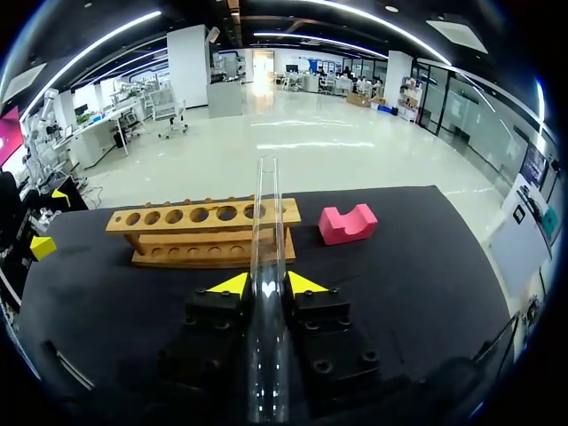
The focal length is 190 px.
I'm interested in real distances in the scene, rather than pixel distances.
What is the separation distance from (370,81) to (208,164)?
606.1cm

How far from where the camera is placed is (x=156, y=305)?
0.180m

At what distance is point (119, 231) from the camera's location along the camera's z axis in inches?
6.55

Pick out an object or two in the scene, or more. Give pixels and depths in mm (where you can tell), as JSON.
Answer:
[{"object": "wooden rack", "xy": [205, 232]}, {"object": "pink notched block", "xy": [346, 223], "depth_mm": 262}, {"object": "clear glass test tube", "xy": [267, 209]}]

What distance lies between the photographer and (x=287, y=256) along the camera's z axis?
9.34 inches

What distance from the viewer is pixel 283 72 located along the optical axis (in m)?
5.281

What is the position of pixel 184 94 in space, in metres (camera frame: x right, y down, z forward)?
(-2.252, -2.843, 3.767)

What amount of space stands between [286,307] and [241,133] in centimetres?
292.2

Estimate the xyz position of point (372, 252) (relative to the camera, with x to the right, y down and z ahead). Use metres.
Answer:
(0.152, 0.071, 0.252)

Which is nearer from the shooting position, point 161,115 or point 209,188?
point 209,188

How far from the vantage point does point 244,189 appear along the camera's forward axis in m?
1.716

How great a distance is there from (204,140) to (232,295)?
2843 millimetres

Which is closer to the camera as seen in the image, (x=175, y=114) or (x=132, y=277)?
(x=132, y=277)

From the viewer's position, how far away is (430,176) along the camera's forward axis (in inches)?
82.18

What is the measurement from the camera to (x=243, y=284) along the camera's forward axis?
9.3 centimetres

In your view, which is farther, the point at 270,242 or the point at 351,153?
the point at 351,153

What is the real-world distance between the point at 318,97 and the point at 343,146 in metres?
3.568

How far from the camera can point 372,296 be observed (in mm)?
199
